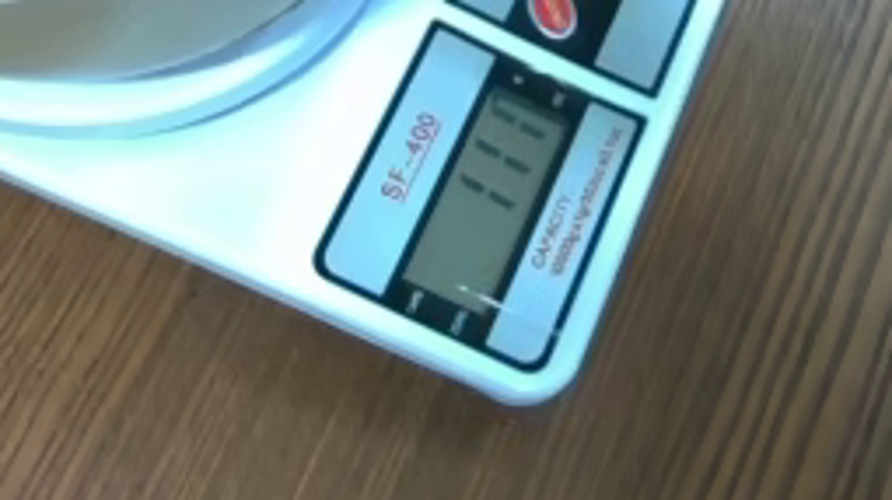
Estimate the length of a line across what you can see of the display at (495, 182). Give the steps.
Real size: about 5.0 cm
Endpoints: (445, 296), (530, 104)
Apparent size = sqrt((530 - 445)^2 + (296 - 104)^2) = 210 px
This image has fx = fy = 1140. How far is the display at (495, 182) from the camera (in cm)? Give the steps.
Distance from the camera = focal length * real size / apparent size = 1140 * 5.0 / 210 = 27.1 cm
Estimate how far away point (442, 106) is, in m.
0.263
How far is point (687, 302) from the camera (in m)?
0.272
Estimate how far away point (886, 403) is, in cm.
26.5
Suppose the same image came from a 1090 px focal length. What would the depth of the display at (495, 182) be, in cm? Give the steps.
Distance from the camera = focal length * real size / apparent size = 1090 * 5.0 / 210 = 26.0 cm
